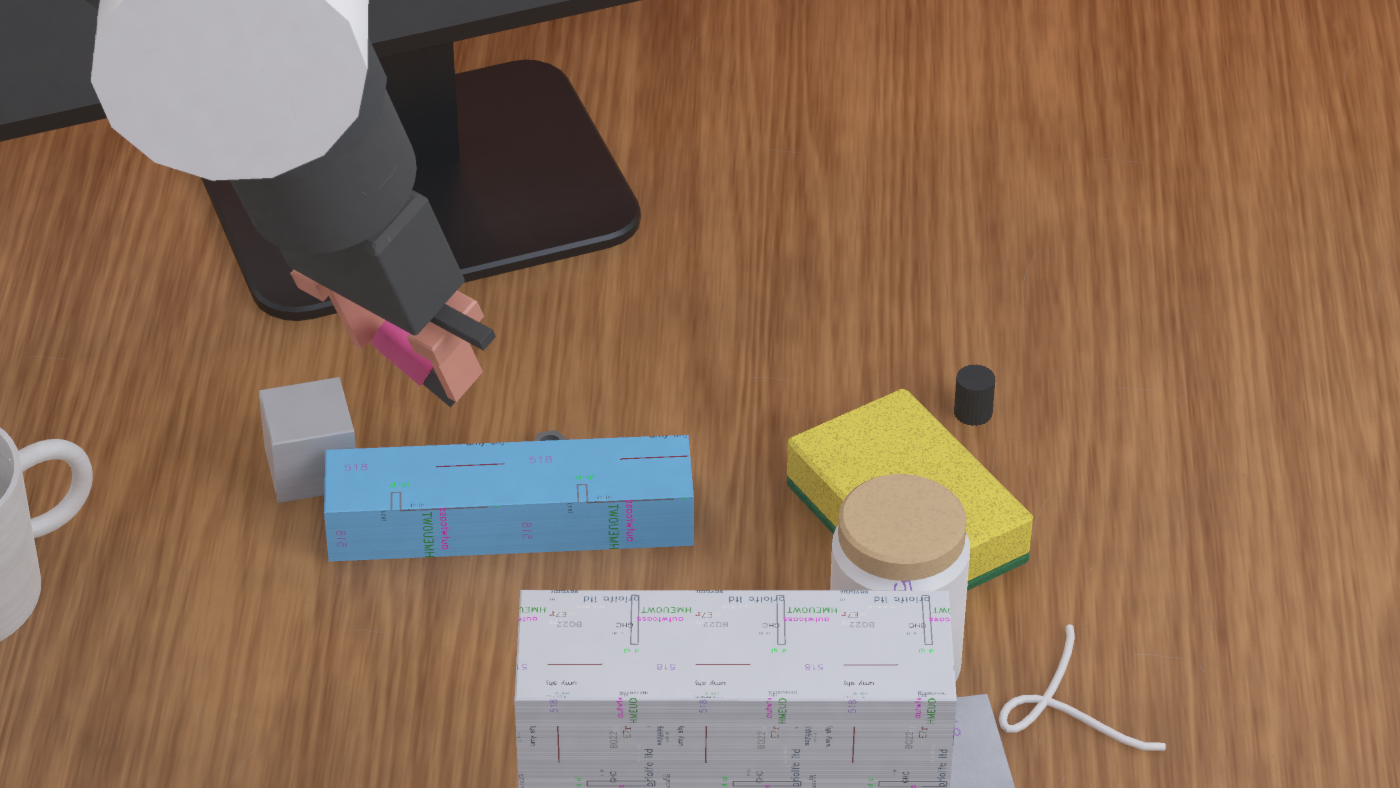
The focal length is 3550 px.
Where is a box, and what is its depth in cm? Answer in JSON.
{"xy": [508, 498], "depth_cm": 175.1}
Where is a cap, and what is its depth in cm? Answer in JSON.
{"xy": [974, 395], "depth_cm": 182.8}
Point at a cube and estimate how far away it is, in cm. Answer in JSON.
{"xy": [303, 434], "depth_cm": 177.6}
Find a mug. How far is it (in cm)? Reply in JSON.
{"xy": [25, 528], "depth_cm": 171.5}
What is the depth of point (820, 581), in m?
1.760
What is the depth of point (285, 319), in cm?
189.9
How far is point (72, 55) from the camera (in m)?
1.833
